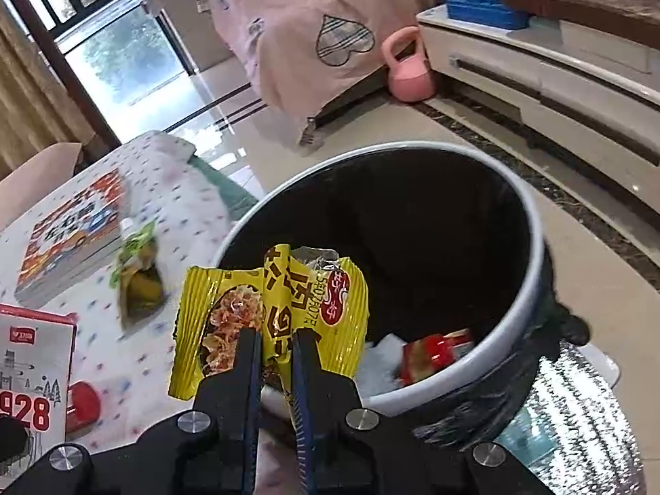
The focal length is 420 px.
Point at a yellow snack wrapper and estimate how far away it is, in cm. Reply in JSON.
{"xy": [282, 297], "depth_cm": 12.1}
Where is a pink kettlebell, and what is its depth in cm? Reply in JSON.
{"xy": [410, 83], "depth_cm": 130.9}
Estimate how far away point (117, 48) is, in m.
3.255
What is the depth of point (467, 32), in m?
0.943
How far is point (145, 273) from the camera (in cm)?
31.1
